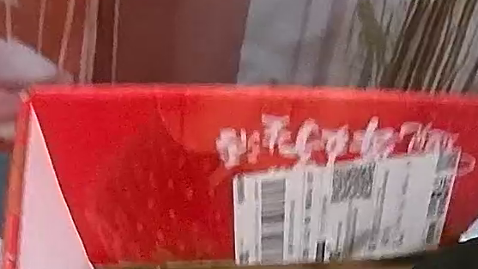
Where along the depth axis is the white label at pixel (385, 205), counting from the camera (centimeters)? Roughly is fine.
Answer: Somewhere near 35 cm.
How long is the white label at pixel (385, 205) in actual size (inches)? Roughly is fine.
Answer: It comes to about 5 in.
